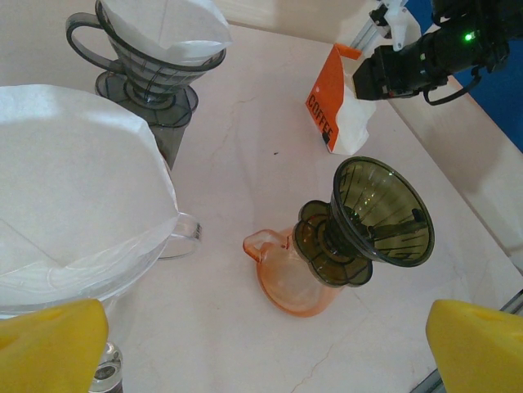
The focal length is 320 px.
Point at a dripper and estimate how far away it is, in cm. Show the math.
Location: (374, 219)
Edge pixels: (257, 272), (417, 195)
Size in the image = √((417 - 257)² + (272 - 195)²) = 178 px
True size ≈ 18.3 cm
Distance = focal length · true size / size in the image = 320 · 18.3 / 178 = 32.9 cm
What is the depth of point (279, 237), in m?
0.32
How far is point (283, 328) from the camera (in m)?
0.35
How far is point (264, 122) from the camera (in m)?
0.53
